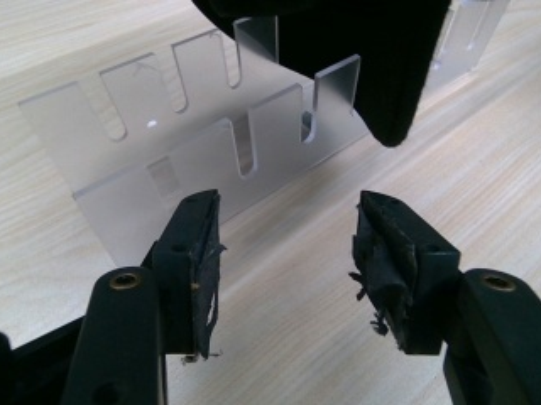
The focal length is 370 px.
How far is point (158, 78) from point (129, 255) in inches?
3.61

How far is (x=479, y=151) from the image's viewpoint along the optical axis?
243 mm

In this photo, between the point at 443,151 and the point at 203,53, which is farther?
the point at 443,151

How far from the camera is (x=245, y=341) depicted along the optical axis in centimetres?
16.5

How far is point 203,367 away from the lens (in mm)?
159

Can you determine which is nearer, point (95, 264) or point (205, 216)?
point (205, 216)

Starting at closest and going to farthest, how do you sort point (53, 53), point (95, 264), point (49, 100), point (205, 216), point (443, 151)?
point (205, 216)
point (49, 100)
point (95, 264)
point (443, 151)
point (53, 53)

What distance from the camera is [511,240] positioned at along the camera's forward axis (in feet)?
0.659

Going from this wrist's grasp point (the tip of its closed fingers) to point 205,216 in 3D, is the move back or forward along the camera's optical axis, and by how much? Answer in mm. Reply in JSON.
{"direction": "back", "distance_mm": 21}

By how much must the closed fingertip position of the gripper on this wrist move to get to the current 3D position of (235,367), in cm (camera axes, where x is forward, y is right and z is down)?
(4.5, -2.1, 6.4)

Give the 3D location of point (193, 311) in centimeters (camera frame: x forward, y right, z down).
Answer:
(7.7, -1.6, 2.3)

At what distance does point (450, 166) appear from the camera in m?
0.235

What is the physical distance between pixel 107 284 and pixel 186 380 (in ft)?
0.343

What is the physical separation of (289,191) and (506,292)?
0.156 m

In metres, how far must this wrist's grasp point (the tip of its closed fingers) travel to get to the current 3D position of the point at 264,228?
0.090

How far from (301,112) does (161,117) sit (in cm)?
8.0

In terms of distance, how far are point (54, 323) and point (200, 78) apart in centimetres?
14.5

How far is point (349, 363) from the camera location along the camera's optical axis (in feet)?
0.528

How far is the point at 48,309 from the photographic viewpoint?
172mm

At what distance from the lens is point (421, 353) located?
0.083 m

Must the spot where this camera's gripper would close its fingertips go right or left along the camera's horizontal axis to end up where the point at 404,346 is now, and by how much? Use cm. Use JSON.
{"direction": "right", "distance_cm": 2.4}

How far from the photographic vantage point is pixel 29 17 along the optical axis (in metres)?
0.343

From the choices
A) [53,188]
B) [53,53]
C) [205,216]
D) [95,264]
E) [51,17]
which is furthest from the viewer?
[51,17]

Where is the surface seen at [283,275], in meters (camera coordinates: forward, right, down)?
(0.187, 0.006, 0.037)

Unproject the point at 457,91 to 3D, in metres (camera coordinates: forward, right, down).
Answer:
(0.283, 0.142, -0.084)

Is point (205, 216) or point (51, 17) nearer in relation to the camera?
point (205, 216)
